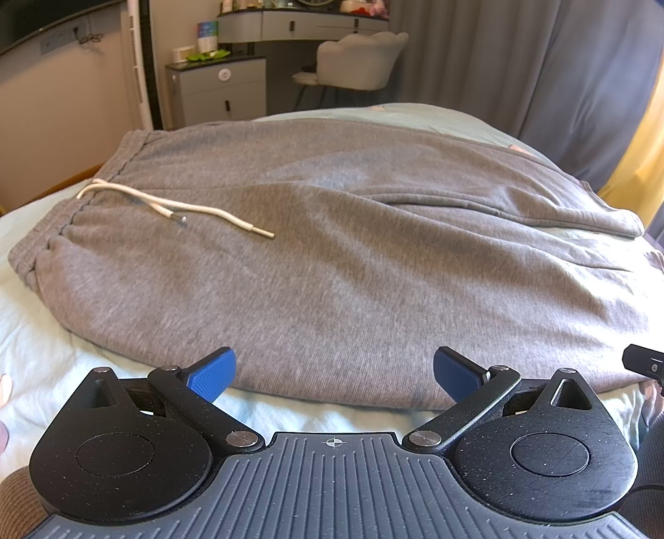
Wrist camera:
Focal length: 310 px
1. Please verify whether the lens is less than 90 cm from the chair @ (357,62).
No
2. Depth of the white drawstring @ (187,207) from the viewer? I need it in cm.
27.9 cm
3. Of the two, the surface at (357,114) and the grey cabinet @ (216,87), which is closest to the camera?
The surface at (357,114)
4. Can you tell if the surface at (352,23) is more than 300 cm away from the camera?
No
5. Which object lies further away from the lens, the surface at (419,109) or the surface at (479,101)?
The surface at (479,101)
6. How far away does the surface at (206,94) sit from the point where this was shot? I need it in cm.
110.3 cm
